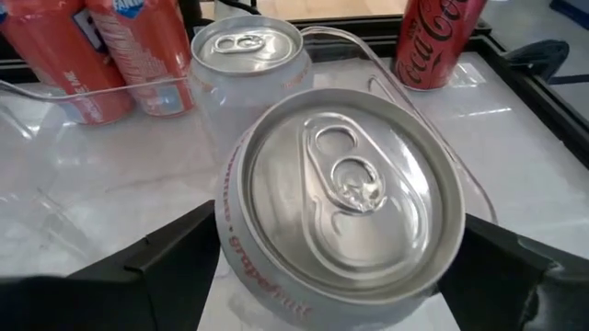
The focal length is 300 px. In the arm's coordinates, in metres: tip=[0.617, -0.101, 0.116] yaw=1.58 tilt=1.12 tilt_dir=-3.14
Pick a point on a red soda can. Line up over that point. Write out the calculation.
Red soda can: pixel (48, 28)
Where the gripper would land: (322, 215)
Gap right in the image ≈ -0.193 m
Gap up in the image ≈ 0.163 m
Image right, in the arm's axes = (cos(yaw), sin(yaw)) = (cos(1.58), sin(1.58)) = (-0.009, 1.000)
Image up, in the arm's axes = (-sin(yaw), cos(yaw)) = (-1.000, -0.009)
Move = gap right * image right + gap up * image up = -0.193 * (-0.009, 1.000) + 0.163 * (-1.000, -0.009) = (-0.161, -0.194) m
Target = tip + move = (0.617, -0.101) + (-0.161, -0.194) = (0.456, -0.295) m
Distance to move = sqrt((-0.161)^2 + (-0.194)^2) = 0.252 m
Lined up already (within 0.02 m)? 0.252 >= 0.02, so no
